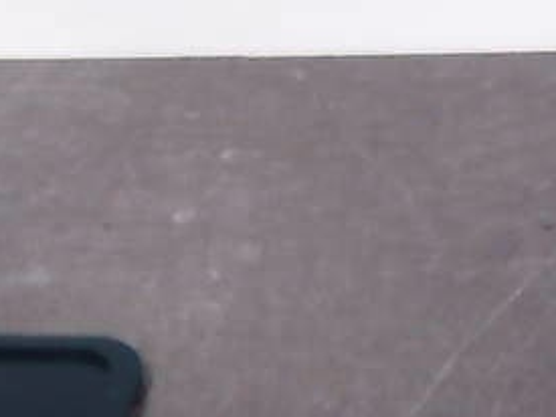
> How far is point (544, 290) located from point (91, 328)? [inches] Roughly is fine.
Close to 8 in.
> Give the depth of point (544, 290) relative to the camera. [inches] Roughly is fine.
17 in from the camera.
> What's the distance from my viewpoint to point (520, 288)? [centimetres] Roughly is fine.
About 42 cm.
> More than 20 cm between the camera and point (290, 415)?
yes
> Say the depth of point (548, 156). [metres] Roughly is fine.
Point (548, 156) sits about 0.55 m away.
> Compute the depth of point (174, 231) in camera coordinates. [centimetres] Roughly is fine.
I'd estimate 48 cm.
